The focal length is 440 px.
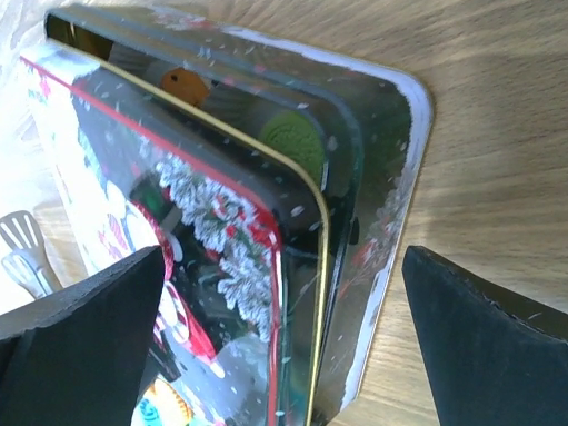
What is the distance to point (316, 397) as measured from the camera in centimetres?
15.6

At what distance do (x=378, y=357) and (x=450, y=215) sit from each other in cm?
7.8

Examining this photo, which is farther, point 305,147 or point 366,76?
point 366,76

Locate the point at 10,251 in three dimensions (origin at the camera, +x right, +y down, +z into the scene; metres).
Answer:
(-0.347, 0.049, 0.548)

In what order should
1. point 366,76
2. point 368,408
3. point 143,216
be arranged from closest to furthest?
point 366,76 → point 143,216 → point 368,408

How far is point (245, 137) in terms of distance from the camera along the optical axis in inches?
4.59

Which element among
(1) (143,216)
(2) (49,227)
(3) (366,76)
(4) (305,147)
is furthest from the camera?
(2) (49,227)

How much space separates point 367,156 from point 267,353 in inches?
2.53

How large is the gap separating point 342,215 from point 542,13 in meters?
0.08

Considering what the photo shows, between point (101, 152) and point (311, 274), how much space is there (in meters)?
0.10

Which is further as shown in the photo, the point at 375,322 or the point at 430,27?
the point at 375,322

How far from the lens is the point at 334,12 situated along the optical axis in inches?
6.28

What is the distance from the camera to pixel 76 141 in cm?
17.8

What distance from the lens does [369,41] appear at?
15.2cm

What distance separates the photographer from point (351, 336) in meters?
0.16

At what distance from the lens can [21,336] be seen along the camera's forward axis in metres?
0.07

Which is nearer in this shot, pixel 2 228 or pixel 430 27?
pixel 430 27

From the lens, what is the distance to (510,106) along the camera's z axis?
0.13 meters

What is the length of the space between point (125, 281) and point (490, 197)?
11.3 centimetres

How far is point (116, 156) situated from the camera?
0.15 meters

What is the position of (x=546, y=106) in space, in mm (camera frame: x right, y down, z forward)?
(74, -30, 119)

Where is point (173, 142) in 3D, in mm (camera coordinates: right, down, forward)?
(-30, -20, 121)

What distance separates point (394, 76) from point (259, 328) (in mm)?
89
